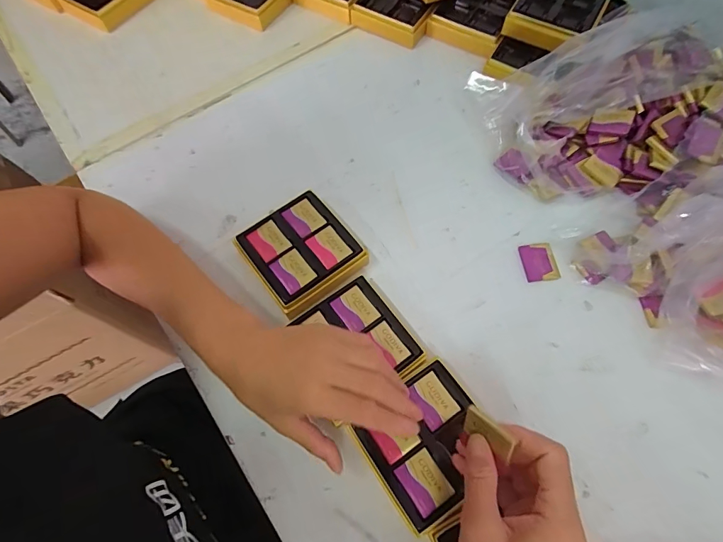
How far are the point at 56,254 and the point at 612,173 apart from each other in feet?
1.76

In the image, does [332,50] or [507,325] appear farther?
[332,50]

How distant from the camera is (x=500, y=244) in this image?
1.366 feet

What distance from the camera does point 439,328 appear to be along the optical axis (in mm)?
381

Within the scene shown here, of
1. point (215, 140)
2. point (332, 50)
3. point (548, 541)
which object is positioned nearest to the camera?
point (548, 541)

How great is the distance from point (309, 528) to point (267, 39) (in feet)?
1.93

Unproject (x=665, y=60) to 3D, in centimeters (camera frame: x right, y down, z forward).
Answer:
(33.4, -23.1, 43.9)

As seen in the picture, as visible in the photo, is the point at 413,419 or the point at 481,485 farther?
the point at 413,419

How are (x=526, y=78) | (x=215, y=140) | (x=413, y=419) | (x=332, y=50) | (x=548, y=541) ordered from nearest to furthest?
(x=548, y=541), (x=413, y=419), (x=526, y=78), (x=215, y=140), (x=332, y=50)

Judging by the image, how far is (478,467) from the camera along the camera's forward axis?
25.5 cm

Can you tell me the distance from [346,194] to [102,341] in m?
0.76

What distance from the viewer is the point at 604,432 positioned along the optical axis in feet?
1.11

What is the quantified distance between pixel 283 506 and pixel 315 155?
35.4 centimetres

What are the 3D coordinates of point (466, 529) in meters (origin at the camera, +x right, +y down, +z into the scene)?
(0.061, 0.150, 0.231)

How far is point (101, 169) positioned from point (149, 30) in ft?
0.86

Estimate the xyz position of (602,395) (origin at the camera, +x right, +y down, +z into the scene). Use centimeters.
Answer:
(21.3, 11.0, 35.1)

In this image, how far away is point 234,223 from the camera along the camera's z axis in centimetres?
43.7

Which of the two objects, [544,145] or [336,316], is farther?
[544,145]

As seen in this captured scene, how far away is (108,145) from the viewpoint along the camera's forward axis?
1.588 feet

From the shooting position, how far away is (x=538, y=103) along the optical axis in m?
0.45

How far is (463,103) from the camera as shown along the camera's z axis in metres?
0.49

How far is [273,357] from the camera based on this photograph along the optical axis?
0.992 feet
